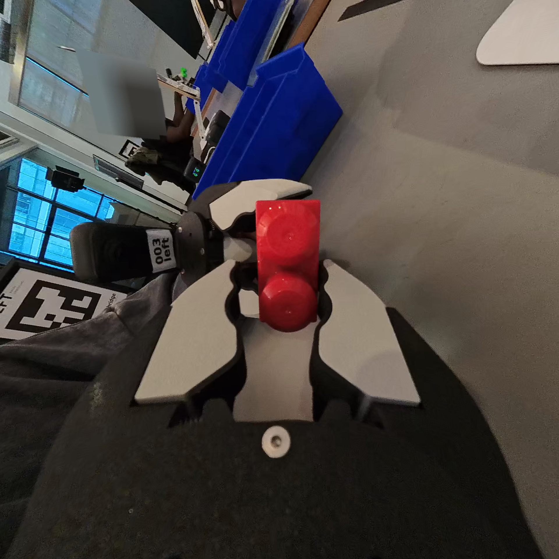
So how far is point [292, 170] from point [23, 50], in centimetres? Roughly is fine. I get 550 centimetres.
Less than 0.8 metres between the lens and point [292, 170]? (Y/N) Y
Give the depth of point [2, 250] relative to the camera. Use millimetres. It's roughly 4131 millimetres from the lens.
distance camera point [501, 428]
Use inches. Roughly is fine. 5 inches.
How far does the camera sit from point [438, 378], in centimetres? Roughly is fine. I'd say 7 centimetres.
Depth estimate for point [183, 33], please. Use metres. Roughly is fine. About 2.75 metres.
